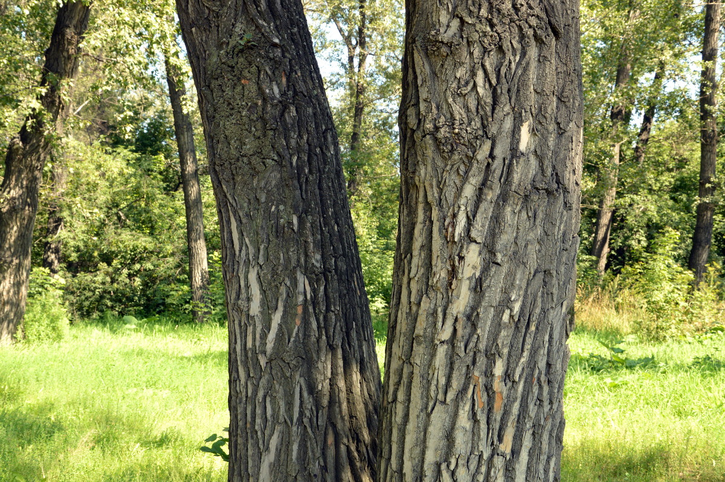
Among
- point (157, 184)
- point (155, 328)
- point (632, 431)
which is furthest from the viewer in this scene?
point (157, 184)

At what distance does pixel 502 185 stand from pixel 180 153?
11.2m

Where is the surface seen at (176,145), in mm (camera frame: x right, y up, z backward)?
(-6738, 3462, -18609)

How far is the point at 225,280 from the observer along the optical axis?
2229mm

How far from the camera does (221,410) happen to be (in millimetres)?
5324

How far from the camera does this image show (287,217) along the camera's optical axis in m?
2.16

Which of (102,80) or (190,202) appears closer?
(102,80)

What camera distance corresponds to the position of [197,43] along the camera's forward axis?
7.34 ft

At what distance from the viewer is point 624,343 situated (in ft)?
26.6

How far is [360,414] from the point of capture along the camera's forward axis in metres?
2.22

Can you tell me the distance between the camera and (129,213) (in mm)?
15039

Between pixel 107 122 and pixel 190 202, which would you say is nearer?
pixel 190 202

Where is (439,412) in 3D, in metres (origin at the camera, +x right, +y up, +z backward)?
(0.24, -0.54, -1.63)

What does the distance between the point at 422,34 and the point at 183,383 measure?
5524 millimetres

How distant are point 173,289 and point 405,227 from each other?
13014 mm

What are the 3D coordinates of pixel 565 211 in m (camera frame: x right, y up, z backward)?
(0.66, 0.10, -1.67)

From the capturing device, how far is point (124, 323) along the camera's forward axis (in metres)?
11.5

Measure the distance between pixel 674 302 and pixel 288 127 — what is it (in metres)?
8.52

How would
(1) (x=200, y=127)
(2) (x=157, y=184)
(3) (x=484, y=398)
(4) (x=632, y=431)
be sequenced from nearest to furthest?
1. (3) (x=484, y=398)
2. (4) (x=632, y=431)
3. (2) (x=157, y=184)
4. (1) (x=200, y=127)

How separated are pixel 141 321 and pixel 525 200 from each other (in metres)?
11.8

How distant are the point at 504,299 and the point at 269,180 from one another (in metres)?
1.09

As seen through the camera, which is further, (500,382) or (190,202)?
(190,202)

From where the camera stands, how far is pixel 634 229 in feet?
58.5
